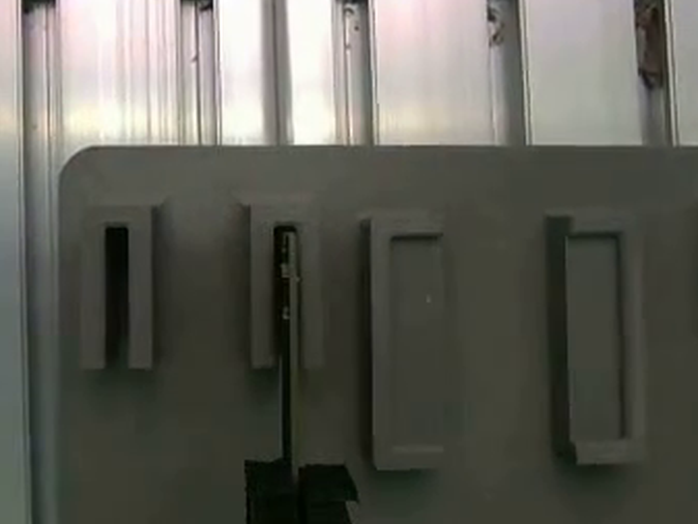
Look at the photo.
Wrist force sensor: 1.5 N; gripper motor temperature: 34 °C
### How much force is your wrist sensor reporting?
1.5 N

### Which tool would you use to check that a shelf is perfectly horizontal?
A spirit level

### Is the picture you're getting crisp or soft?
Rather soft and grainy

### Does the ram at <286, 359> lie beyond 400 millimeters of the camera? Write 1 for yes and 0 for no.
0

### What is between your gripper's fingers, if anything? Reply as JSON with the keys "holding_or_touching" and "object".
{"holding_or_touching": true, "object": "thin strip seen edge-on"}

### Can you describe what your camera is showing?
A dark grey plastic panel with raised slots and frames lies on ridged silvery metal, and a thin upright strip runs from one slot down to black gripper tips at the bottom edge.

